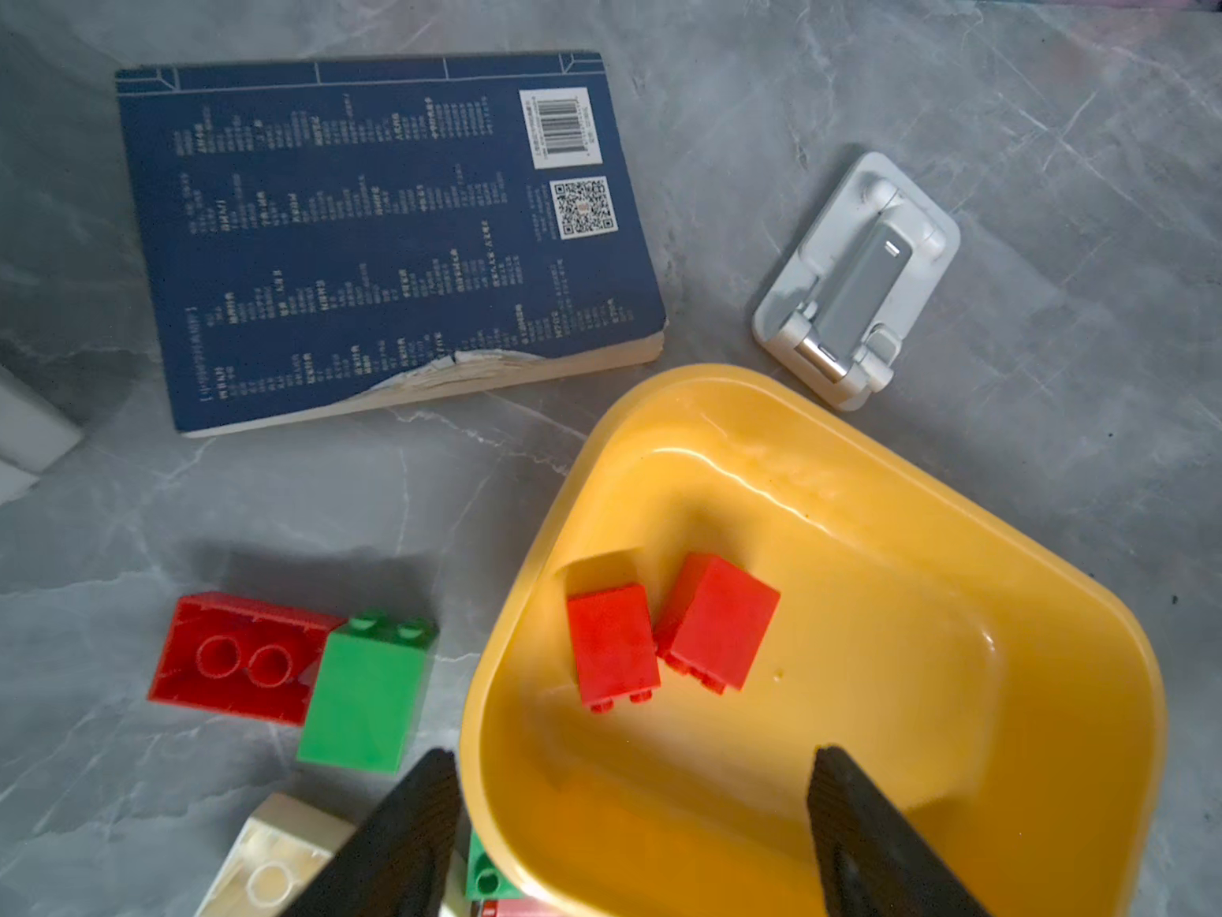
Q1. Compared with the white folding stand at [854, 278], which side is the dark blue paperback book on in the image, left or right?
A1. left

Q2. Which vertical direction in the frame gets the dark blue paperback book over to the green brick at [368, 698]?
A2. down

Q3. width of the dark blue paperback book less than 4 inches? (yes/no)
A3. No

